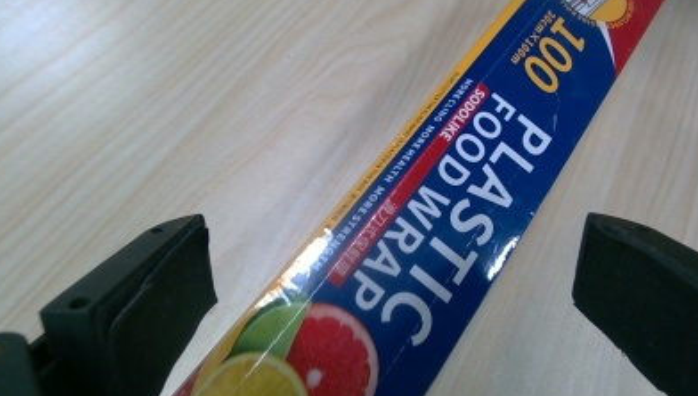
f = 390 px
What is the depth value of point column 328, row 43 (cm)? Round it.
=> 21
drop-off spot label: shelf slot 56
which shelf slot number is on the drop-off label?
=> it's slot 56.
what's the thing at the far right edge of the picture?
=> it's a black gripper finger.
Which object, point column 454, row 366 or the box at pixel column 440, row 211, has more distance to the camera?
=> point column 454, row 366
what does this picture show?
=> a long, mostly blue box of plastic food wrap lies on a light wood-grain surface, with dark gripper fingers on either side.
the depth at point column 624, row 323 (cm)? Round it.
=> 8
Could you tell me how far apart the box at pixel column 440, row 211 and point column 43, row 227 really are (cm)? Round it.
=> 16
